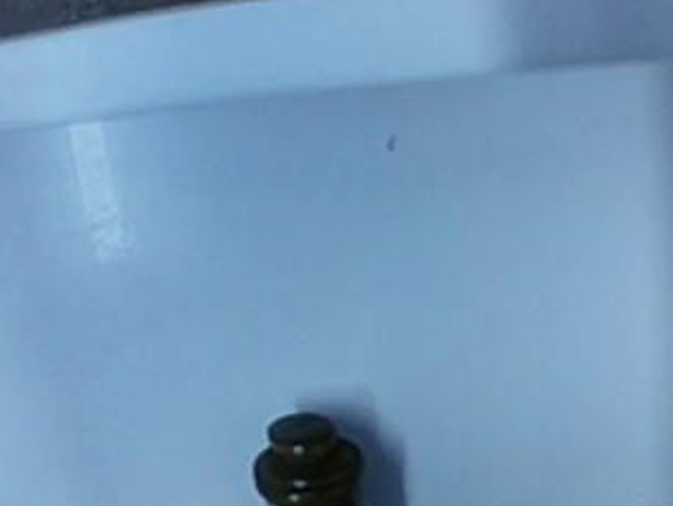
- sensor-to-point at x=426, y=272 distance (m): 0.082
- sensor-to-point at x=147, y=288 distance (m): 0.086
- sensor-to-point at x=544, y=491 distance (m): 0.090
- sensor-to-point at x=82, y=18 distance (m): 0.080
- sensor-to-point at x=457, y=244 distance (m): 0.081
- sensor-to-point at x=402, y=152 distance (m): 0.078
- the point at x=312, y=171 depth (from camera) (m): 0.079
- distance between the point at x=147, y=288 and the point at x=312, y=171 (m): 0.024
